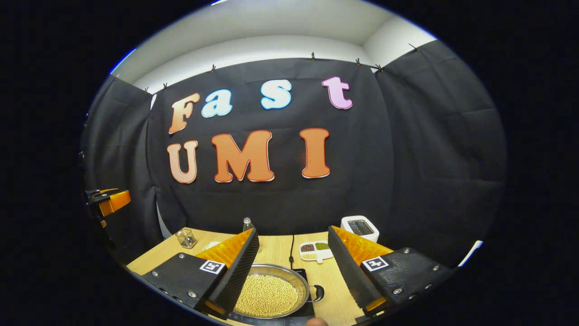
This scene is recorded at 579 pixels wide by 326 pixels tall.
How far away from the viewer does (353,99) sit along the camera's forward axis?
0.778 m

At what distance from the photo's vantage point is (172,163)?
744 mm

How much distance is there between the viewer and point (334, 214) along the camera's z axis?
2.614 ft

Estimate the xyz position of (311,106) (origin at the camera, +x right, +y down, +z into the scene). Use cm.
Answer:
(12.5, -39.7, 76.8)

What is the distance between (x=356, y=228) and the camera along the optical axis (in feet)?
1.536

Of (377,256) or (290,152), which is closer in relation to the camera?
(377,256)

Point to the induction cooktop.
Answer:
[302, 312]

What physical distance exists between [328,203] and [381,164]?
0.440m

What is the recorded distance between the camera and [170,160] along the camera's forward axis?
0.742 m

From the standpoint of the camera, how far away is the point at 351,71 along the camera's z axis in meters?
0.769

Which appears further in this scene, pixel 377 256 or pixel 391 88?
pixel 391 88

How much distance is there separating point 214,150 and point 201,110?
33.1 centimetres

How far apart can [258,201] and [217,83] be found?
92.2cm

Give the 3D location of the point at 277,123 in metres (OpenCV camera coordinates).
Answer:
(-0.071, -0.267, 0.766)

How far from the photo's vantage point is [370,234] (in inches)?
16.11

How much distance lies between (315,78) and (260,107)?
1.391 feet

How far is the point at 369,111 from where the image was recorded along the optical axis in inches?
30.70
